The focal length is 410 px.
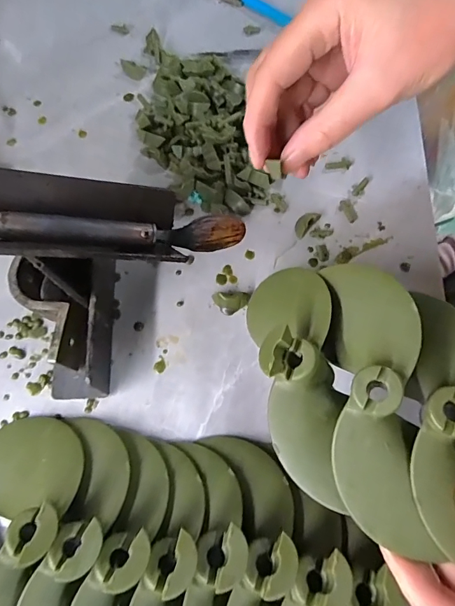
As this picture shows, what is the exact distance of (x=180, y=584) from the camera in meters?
0.19

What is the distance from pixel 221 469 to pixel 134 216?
162mm

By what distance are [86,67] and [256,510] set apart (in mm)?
405

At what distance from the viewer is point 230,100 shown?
348 millimetres

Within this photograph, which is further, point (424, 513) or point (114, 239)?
point (114, 239)

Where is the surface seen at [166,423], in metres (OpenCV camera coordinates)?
(-0.039, 0.079, 0.275)

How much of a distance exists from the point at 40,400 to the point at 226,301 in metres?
0.14

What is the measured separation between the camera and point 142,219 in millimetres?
253

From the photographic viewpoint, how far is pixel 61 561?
208 mm

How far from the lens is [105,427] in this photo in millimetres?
268

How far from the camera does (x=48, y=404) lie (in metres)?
0.28

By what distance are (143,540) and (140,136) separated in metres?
0.30

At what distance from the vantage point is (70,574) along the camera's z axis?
0.20 m

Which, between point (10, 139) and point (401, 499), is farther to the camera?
point (10, 139)

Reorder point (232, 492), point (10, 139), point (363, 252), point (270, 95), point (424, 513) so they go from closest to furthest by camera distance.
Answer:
1. point (424, 513)
2. point (270, 95)
3. point (232, 492)
4. point (363, 252)
5. point (10, 139)

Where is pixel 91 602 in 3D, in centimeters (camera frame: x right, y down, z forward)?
(-6.4, 14.2, 20.1)

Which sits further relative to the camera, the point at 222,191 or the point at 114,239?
the point at 222,191

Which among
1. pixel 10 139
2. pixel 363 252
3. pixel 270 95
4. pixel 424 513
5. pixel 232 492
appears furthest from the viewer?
pixel 10 139

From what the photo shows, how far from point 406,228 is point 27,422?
30.8cm

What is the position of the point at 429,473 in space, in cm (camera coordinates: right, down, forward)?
(9.6, 8.0, 18.8)

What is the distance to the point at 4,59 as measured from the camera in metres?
0.40

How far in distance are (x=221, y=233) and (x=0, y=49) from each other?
0.33 metres

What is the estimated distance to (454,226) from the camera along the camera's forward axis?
1.10 meters
